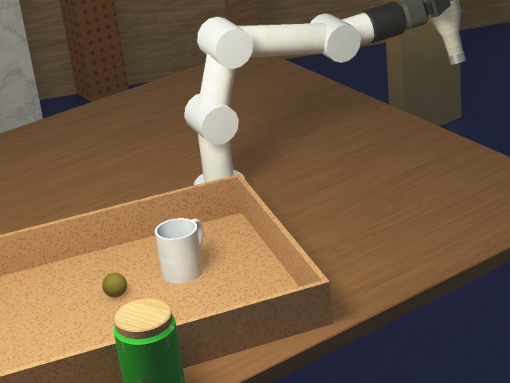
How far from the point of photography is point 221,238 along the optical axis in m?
2.008

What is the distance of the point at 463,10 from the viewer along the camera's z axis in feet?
15.976

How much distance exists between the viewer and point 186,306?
183.0 cm

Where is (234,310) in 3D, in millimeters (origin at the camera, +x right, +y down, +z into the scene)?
(-29, 172, 1682)

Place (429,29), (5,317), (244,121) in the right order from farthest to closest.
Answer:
(429,29), (244,121), (5,317)

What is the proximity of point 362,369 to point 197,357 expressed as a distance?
1296 mm

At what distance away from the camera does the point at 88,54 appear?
14.856ft

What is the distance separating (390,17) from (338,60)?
0.128 metres

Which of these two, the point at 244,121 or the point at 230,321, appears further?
the point at 244,121

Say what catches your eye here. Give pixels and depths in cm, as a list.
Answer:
- ball (114, 285): 185.0 cm
- bottle (450, 31): 219.5 cm

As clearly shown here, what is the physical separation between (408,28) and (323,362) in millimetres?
1091

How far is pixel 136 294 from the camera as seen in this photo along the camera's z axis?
1.875 m

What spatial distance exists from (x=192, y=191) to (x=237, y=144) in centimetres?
32.9

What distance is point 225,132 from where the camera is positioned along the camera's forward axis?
2055mm

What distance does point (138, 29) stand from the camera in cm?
463.8

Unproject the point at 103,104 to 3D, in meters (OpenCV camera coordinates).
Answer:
(-0.337, -0.194, 2.589)

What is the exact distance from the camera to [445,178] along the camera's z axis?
2124 mm

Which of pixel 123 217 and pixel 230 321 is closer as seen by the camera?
pixel 230 321
